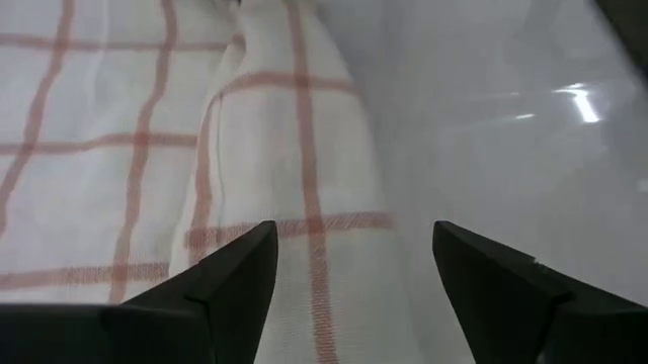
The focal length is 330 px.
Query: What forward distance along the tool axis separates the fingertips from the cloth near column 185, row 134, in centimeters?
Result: 7.8 centimeters
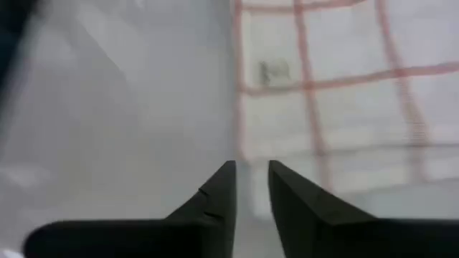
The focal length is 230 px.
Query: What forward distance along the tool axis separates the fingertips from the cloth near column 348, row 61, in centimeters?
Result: 7.7 centimeters
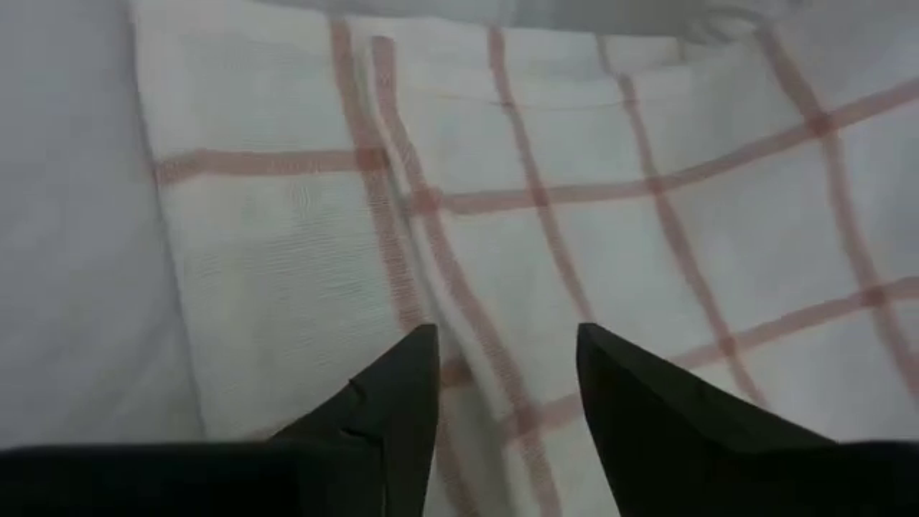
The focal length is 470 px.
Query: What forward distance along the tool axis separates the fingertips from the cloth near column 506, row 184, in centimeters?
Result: 5.4 centimeters
